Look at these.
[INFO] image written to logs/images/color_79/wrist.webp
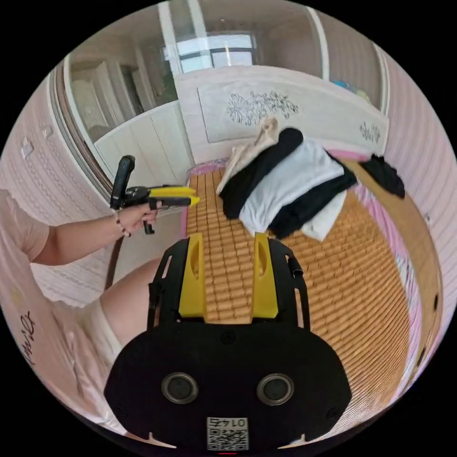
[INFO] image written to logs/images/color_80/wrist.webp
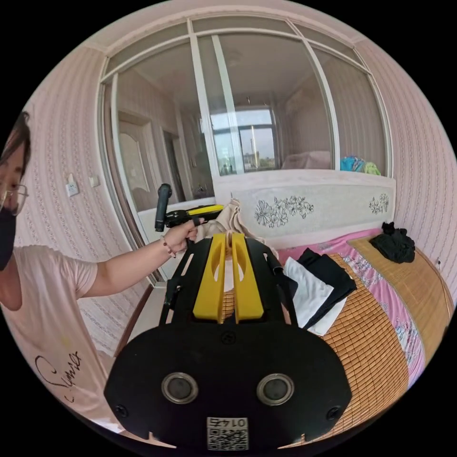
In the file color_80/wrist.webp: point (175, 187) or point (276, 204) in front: point (276, 204)
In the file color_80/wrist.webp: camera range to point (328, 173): 28.0 in
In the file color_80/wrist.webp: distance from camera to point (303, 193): 30.4 in
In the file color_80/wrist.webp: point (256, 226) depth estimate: 34.0 in
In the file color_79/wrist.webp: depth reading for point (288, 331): 1.8 in
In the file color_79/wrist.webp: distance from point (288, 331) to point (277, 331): 0.2 in
